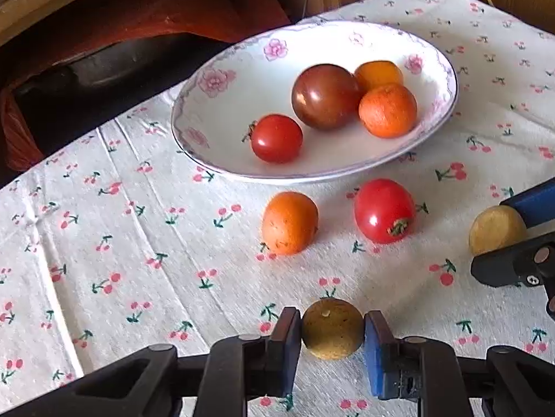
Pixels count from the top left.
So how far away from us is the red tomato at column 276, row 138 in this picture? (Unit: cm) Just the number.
21.9

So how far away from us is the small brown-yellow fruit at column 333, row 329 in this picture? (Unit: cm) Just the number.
14.2

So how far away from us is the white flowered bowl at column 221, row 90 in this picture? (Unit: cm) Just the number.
27.7

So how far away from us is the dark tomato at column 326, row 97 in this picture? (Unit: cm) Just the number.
22.4

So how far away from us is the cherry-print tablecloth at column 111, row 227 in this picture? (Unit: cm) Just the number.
22.1

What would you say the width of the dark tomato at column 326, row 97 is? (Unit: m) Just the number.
0.039

